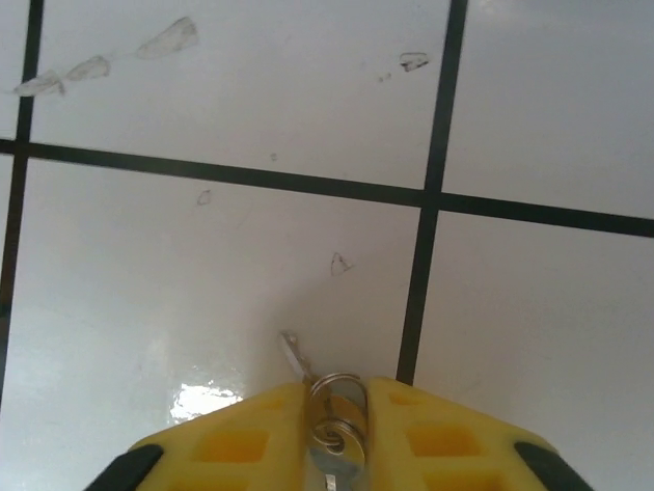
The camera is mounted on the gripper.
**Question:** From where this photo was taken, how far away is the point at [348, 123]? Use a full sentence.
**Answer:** Relative to the camera, the point at [348, 123] sits at a depth of 3.6 inches.

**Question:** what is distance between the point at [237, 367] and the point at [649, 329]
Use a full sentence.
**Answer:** A string stretched from the point at [237, 367] to the point at [649, 329] would measure 3.6 inches.

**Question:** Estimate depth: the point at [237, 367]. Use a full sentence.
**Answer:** The point at [237, 367] has a depth from the camera of 3.8 inches.

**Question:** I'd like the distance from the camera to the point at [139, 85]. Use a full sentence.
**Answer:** Relative to the camera, the point at [139, 85] sits at a depth of 3.8 inches.

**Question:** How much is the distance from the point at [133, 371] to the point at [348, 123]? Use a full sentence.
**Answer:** In the real scene, the point at [133, 371] and the point at [348, 123] are separated by 3.1 inches, point to point.

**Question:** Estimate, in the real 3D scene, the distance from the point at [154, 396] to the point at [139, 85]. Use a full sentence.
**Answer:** The point at [139, 85] lies at a distance from the point at [154, 396] of about 2.9 inches.

